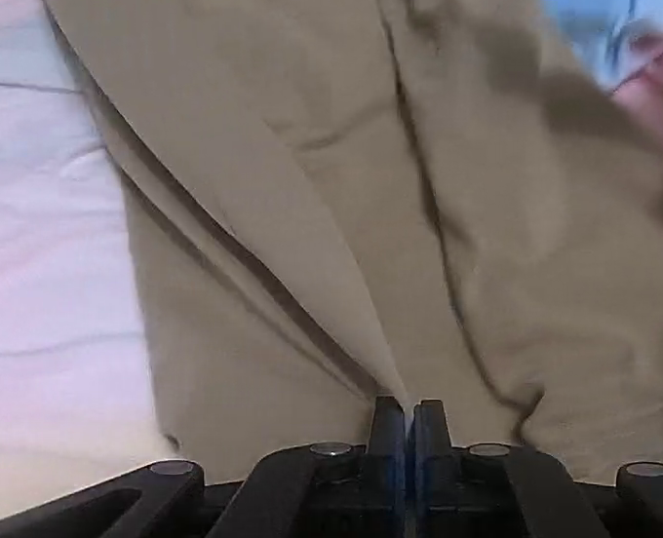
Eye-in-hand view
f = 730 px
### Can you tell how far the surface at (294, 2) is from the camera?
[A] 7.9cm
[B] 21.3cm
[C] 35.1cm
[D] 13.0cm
C

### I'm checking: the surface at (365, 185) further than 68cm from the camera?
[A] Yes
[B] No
B

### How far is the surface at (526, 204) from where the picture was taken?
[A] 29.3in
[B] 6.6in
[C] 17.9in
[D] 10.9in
D

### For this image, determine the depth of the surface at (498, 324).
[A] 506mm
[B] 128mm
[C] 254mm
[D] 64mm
C

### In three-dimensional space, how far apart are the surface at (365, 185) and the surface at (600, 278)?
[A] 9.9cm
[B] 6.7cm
A

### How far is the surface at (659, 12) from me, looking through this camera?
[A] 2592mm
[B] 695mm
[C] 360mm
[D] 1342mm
C

